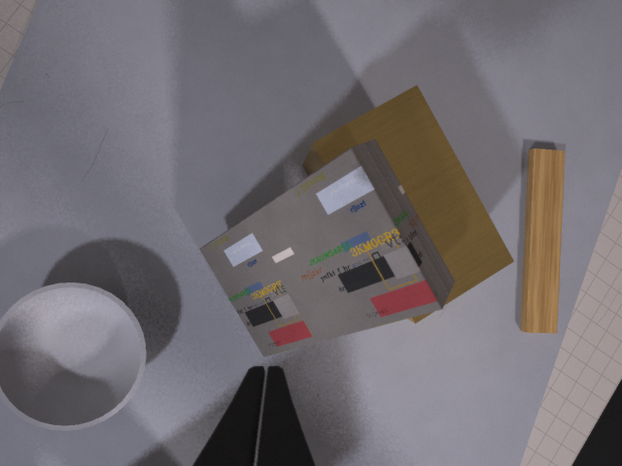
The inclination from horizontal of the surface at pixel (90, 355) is 0 deg.
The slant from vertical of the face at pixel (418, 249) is 43 deg.
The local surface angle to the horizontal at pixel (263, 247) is 43 deg.
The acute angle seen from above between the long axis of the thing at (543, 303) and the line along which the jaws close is 86 deg.
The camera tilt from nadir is 6 deg.
